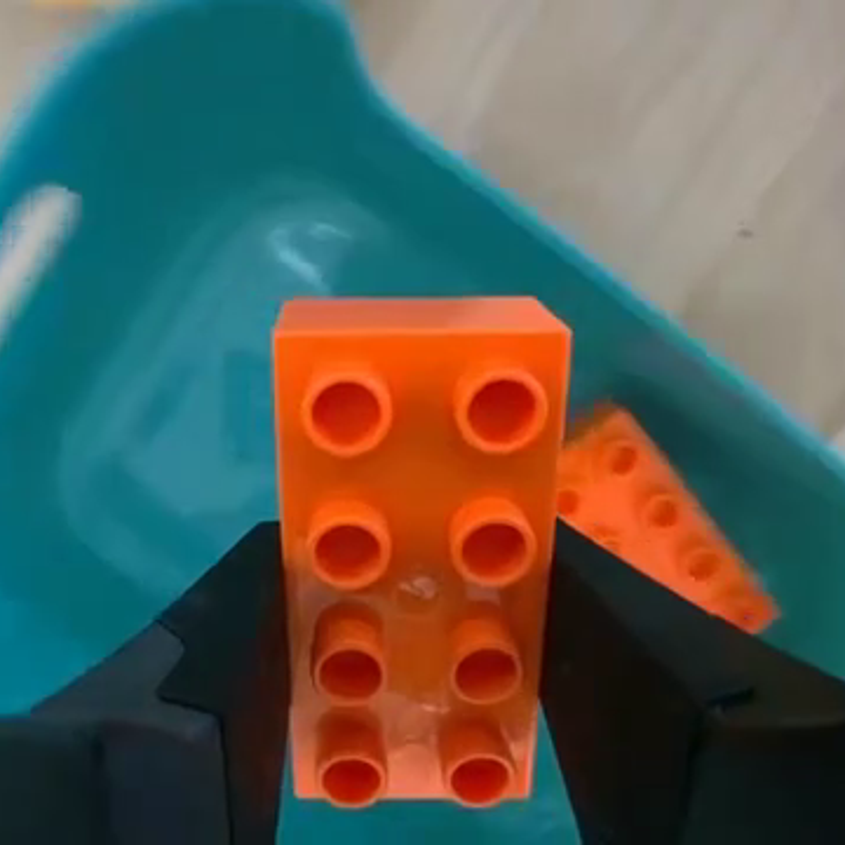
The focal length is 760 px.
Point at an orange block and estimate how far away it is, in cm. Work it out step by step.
Location: (414, 508)
Opposite edges: (282, 552), (550, 552)
Size in the image = 550 - 282 = 268 px
Actual size ≈ 3.1 cm
Distance from the camera = focal length * actual size / size in the image = 760 * 3.1 / 268 = 8.8 cm
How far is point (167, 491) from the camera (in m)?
0.209
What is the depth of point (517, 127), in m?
0.190
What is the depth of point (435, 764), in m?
0.102
